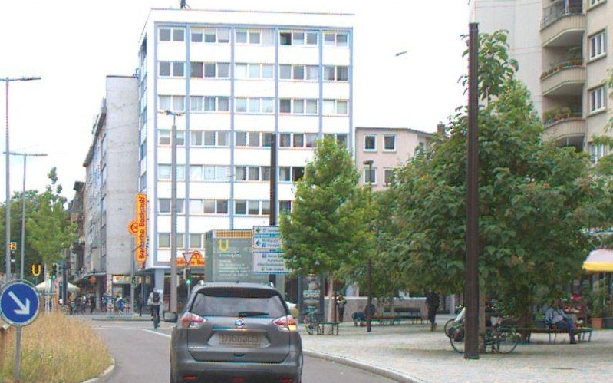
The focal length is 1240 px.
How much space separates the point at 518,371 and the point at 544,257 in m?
7.66

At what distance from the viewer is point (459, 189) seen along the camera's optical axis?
32686mm

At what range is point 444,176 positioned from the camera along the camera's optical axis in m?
33.5

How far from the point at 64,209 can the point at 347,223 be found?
11337mm

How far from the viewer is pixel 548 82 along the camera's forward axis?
238 feet

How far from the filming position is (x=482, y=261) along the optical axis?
31.9 metres

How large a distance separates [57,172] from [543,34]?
117 feet

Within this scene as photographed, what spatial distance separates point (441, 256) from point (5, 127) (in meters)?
17.8

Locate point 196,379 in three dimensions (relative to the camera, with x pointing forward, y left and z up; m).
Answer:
(15.80, 1.41, -2.30)

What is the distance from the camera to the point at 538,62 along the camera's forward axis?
244 feet

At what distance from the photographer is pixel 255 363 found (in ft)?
51.9

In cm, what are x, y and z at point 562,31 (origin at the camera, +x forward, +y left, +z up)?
(7074, -1400, 837)

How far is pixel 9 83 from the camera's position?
4297 cm

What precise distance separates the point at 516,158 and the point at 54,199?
21197 mm

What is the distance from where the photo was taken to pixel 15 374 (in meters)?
18.7

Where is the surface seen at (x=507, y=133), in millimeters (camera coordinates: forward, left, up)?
(32612, -5128, 1404)

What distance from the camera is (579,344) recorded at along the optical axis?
119 ft
